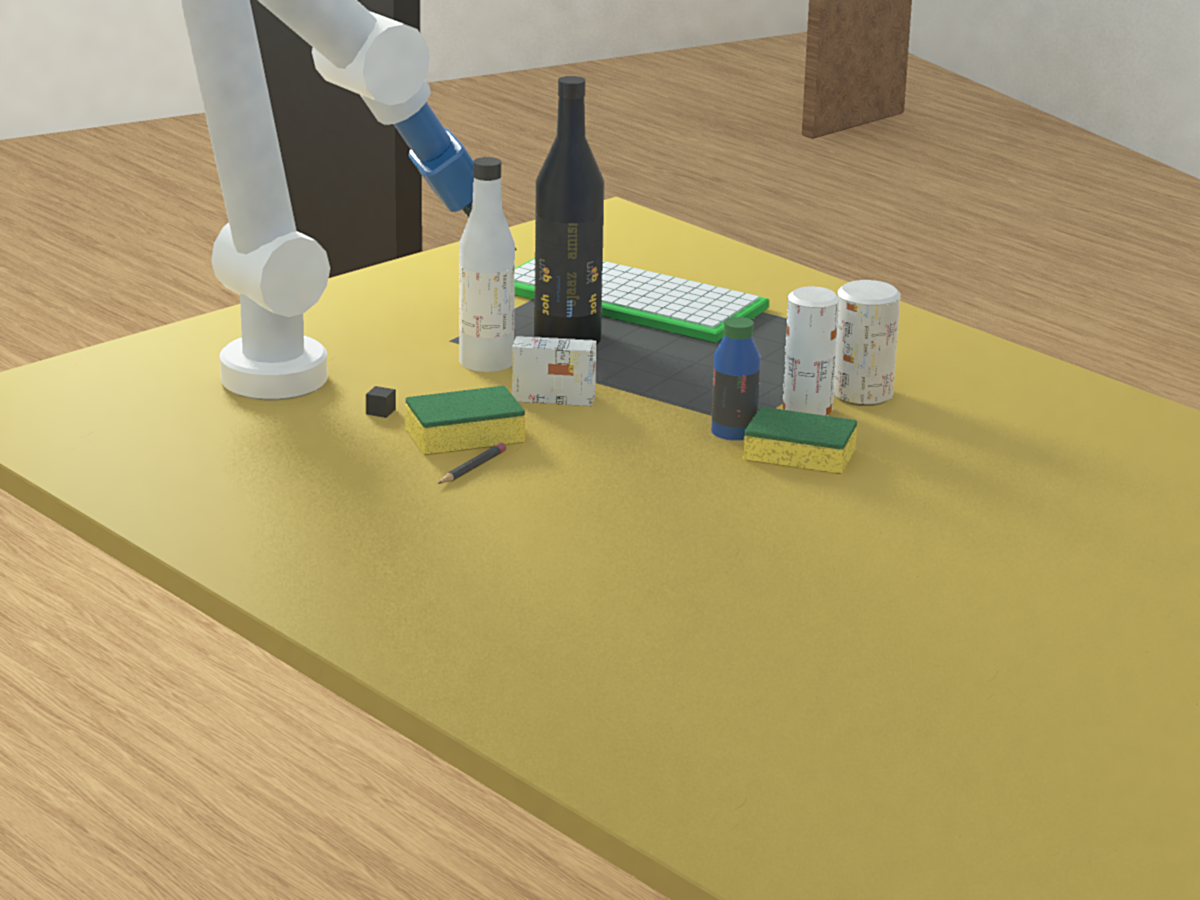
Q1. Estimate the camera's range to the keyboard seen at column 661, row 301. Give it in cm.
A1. 303 centimeters

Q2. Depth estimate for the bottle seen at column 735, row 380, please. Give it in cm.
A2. 269 centimeters

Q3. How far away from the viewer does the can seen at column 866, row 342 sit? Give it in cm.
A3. 277 centimeters

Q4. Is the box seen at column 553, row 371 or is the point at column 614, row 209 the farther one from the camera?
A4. the point at column 614, row 209

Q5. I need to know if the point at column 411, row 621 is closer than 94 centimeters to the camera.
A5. no

